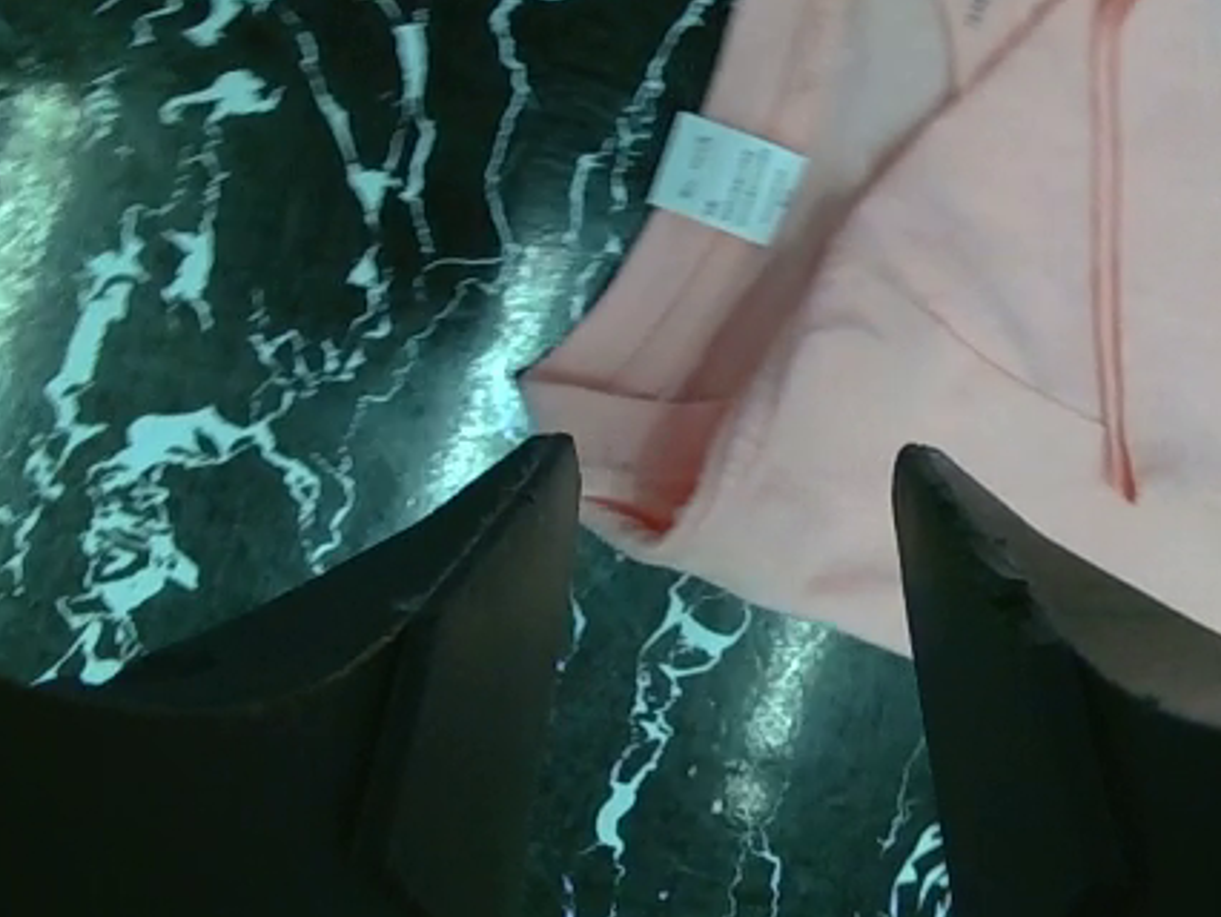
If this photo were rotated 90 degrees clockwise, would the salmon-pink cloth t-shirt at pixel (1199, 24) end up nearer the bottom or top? Bottom
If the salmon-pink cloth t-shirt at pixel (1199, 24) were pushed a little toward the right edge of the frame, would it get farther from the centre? Yes
